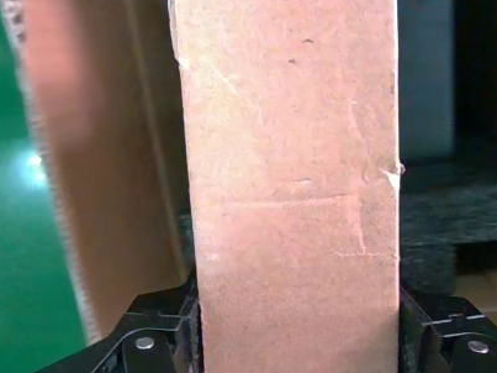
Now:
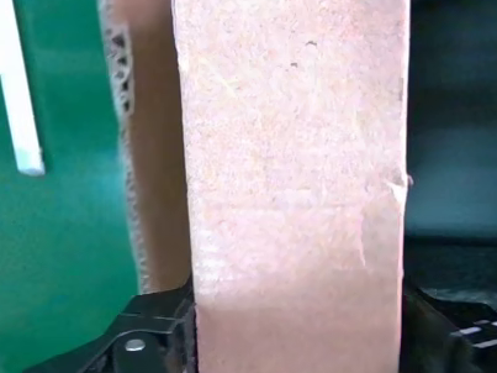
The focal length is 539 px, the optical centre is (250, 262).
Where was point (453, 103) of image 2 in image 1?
hidden
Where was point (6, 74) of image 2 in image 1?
out of view
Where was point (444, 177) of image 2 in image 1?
hidden
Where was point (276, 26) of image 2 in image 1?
moved
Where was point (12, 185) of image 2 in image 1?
out of view
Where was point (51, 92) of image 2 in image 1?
out of view
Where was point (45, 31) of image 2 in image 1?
out of view
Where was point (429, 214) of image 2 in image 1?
hidden
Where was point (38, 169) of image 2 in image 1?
out of view
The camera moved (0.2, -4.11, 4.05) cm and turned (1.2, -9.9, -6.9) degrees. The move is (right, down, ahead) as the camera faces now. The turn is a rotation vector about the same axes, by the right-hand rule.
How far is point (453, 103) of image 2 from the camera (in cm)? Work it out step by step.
In image 1: hidden, so can't triangulate
Estimated depth ≈ 38.0 cm
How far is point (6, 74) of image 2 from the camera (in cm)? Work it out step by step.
In image 1: out of view, so can't triangulate
Estimated depth ≈ 126.7 cm
